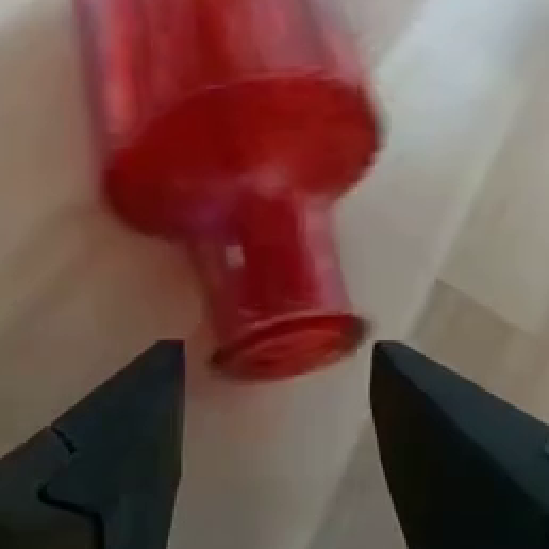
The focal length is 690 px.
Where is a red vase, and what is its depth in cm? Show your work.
Position in the image: (228, 94)
Endpoints: (99, 132), (366, 91)
Apparent size = √((366 − 99)² + (132 − 91)²) = 270 px
True size ≈ 4.8 cm
Distance from the camera = focal length × true size ÷ apparent size = 690 × 4.8 ÷ 270 = 12.3 cm
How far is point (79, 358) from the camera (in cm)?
14.4
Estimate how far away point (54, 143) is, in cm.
16.9
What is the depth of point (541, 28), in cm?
24.1
